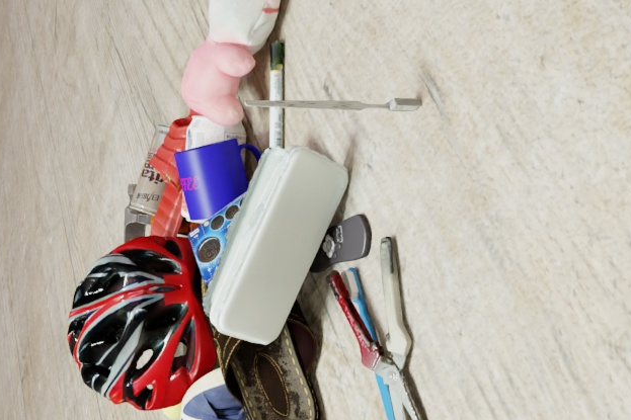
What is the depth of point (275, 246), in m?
0.94
